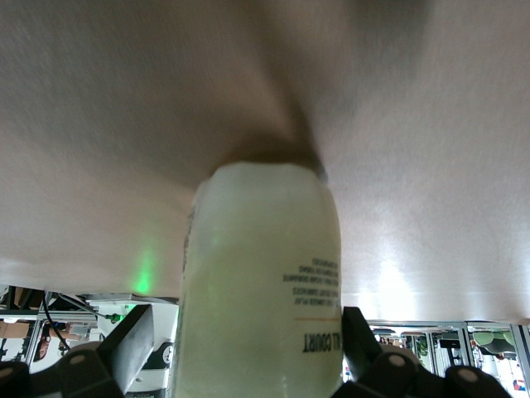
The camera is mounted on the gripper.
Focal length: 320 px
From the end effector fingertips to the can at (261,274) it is 6.1 cm.
